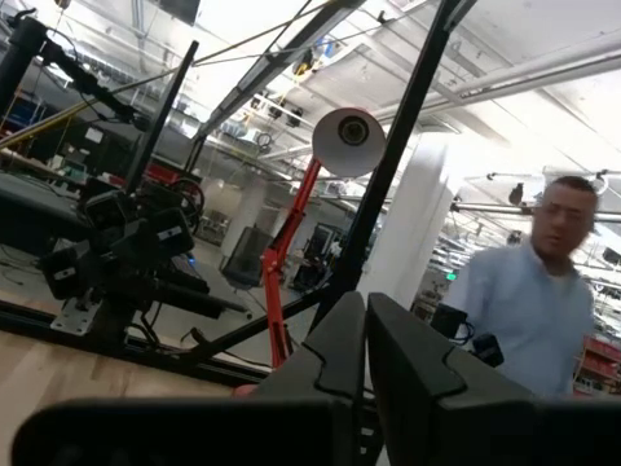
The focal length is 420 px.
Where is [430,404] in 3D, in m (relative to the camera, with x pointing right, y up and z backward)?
(0.017, -0.025, -0.059)

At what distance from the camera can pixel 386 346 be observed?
0.082m

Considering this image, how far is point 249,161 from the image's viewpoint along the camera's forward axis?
18.356 feet

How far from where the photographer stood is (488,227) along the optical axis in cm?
568.6

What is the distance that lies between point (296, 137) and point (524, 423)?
5764mm

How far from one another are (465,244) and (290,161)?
264.5 cm

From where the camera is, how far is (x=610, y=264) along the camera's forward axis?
200.61 inches

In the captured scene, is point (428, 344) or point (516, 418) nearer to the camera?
point (516, 418)

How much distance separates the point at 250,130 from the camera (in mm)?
5637

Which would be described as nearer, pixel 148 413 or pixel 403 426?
pixel 148 413

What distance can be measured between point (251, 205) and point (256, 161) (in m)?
0.597

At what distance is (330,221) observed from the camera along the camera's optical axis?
16.987 feet

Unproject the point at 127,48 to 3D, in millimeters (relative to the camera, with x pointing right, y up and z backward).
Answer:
(-2167, 2187, -5060)

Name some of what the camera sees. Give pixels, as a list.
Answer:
- person [553,298]

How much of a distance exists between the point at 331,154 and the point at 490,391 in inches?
32.66

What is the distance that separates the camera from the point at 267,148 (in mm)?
5627

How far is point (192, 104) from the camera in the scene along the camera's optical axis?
16.762ft
